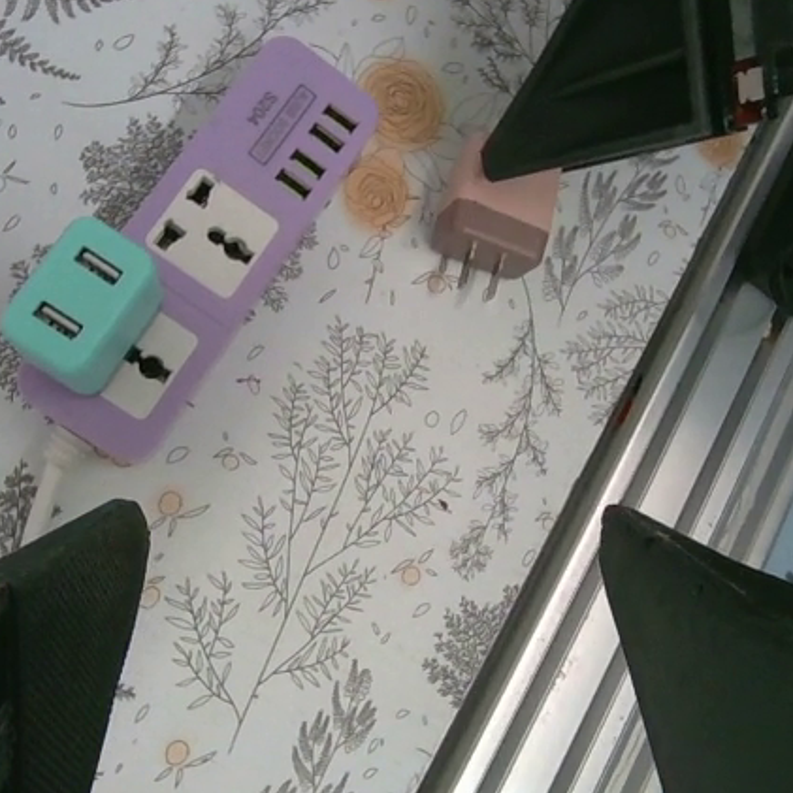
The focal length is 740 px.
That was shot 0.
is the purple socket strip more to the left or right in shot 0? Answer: Left.
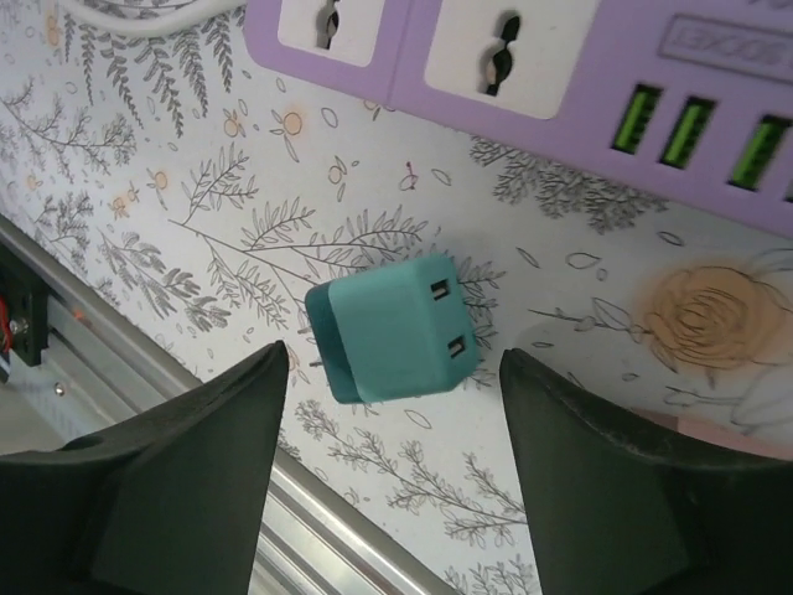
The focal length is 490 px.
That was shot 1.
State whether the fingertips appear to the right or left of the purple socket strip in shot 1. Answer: Left.
